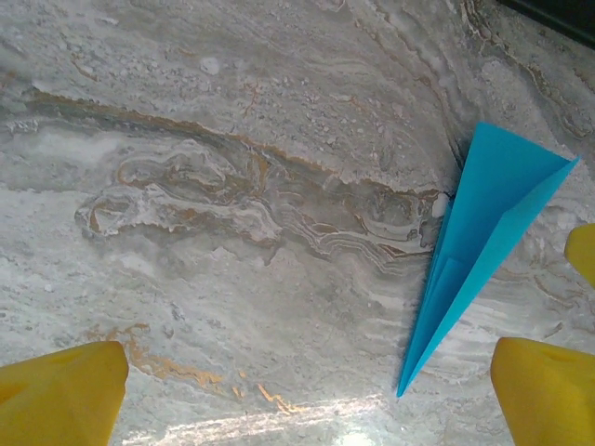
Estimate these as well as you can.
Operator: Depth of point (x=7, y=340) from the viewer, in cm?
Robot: 16.5 centimeters
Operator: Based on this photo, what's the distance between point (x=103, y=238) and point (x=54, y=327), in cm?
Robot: 4.7 centimeters
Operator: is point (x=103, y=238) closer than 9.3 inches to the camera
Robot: yes
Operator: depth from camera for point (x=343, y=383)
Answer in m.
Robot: 0.224 meters
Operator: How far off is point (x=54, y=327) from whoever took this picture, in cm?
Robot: 17.1 centimeters
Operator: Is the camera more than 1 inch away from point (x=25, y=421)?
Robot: yes
